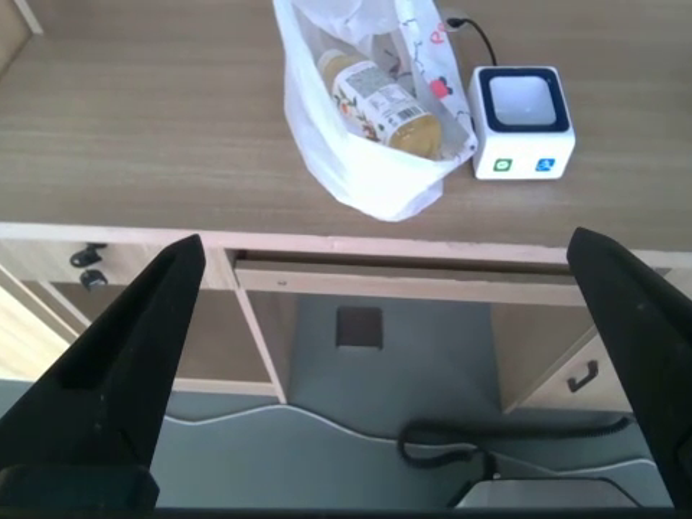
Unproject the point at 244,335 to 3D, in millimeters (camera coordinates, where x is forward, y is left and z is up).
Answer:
(1032, 220, -167)

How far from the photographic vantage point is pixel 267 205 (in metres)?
0.492

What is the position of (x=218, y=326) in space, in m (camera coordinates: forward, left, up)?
(1.053, 0.283, -0.151)

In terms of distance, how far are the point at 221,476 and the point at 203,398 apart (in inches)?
7.16

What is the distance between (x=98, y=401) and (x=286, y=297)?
927 mm

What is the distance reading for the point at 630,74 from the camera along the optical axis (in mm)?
631

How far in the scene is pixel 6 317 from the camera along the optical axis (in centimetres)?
76.0

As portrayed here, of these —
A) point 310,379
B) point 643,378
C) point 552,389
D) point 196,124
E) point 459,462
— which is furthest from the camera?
point 310,379

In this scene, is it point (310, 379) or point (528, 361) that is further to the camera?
point (310, 379)

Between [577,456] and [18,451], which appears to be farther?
[577,456]

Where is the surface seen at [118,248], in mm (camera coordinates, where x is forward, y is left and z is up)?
(525, 252, 11)

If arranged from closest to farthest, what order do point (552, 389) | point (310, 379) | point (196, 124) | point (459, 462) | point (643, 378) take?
1. point (643, 378)
2. point (196, 124)
3. point (552, 389)
4. point (459, 462)
5. point (310, 379)

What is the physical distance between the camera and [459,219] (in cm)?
48.8

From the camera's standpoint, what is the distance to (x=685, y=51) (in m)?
0.664

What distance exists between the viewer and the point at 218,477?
101.9cm

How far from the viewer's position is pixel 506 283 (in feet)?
1.833

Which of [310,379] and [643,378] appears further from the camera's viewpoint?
[310,379]

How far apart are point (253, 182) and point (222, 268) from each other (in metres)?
0.118

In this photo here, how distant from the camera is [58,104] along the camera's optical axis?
0.576 metres

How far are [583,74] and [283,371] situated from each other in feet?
2.527

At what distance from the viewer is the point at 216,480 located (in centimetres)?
101.5

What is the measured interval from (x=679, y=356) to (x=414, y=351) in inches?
43.91

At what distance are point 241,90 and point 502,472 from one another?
94.3 cm
